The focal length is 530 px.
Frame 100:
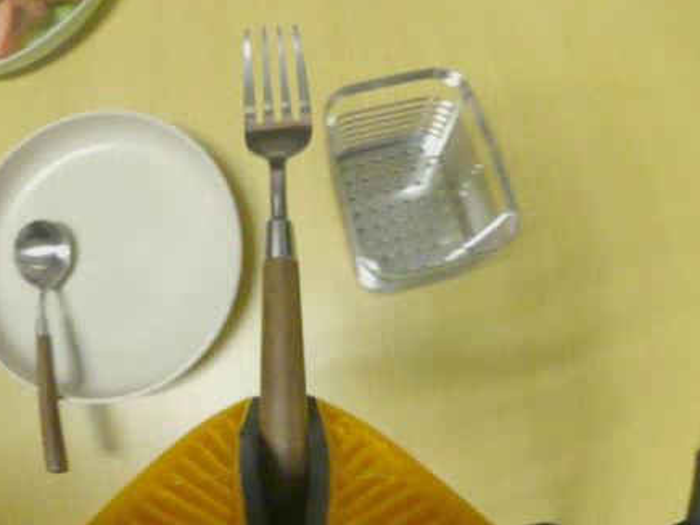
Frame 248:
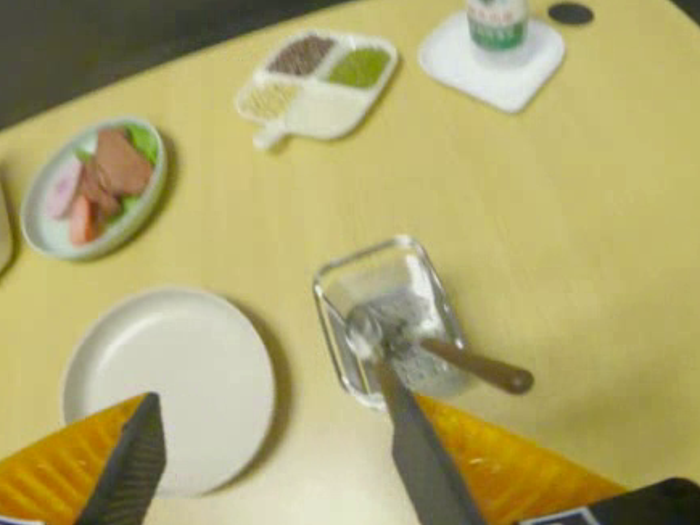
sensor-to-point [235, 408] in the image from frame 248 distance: 40 cm
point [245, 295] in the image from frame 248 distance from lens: 47 cm
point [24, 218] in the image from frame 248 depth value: 56 cm
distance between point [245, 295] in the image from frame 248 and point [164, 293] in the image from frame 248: 7 cm
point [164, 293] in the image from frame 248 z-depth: 45 cm
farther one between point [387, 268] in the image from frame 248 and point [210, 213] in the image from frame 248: Point [210, 213] in the image from frame 248
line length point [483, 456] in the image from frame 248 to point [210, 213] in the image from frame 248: 46 cm
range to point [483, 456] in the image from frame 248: 11 cm
